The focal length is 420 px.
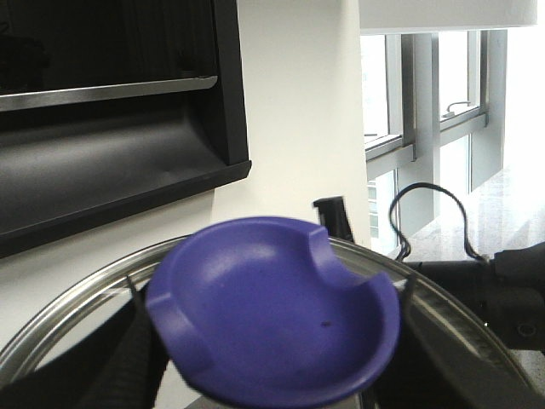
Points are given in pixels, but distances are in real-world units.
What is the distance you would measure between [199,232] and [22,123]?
0.329 m

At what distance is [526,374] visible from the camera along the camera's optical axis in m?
0.071

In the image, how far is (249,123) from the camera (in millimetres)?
626

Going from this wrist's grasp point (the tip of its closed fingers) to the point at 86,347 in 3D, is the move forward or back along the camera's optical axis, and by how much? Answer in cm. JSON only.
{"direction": "back", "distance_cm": 4.0}

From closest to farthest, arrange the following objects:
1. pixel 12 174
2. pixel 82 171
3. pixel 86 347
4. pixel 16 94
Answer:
pixel 86 347
pixel 16 94
pixel 12 174
pixel 82 171

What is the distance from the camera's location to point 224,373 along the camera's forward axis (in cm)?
9.4

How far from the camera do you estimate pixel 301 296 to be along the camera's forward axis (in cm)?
11.4

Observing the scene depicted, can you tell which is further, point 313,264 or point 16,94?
point 16,94

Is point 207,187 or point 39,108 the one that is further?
point 207,187

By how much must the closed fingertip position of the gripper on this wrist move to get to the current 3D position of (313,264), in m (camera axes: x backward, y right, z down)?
(-0.003, 0.012, -0.011)

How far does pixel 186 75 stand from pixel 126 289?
0.416 metres

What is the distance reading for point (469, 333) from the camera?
0.085m

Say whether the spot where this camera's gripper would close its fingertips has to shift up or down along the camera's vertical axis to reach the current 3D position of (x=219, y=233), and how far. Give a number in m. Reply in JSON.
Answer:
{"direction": "up", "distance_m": 0.019}

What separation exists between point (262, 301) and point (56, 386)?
5.5 centimetres

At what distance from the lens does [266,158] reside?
0.661 meters

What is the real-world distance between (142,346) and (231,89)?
0.420m

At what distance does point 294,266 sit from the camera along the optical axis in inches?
4.76

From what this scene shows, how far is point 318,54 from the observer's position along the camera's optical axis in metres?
0.733

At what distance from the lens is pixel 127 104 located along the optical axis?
1.510 feet

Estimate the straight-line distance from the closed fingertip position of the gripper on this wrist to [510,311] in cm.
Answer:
20.3

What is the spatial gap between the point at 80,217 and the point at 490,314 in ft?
1.101

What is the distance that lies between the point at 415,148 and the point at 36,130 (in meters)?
1.708

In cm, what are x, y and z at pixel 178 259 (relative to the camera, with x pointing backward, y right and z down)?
(-11.4, -2.6, 1.9)

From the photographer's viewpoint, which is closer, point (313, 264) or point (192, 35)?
point (313, 264)

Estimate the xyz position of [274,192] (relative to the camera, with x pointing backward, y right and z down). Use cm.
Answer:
(-68.6, 0.3, 0.8)

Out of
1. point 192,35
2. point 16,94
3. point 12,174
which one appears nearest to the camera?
point 16,94

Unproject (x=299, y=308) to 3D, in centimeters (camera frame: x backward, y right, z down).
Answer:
(-11.2, 0.7, 3.2)
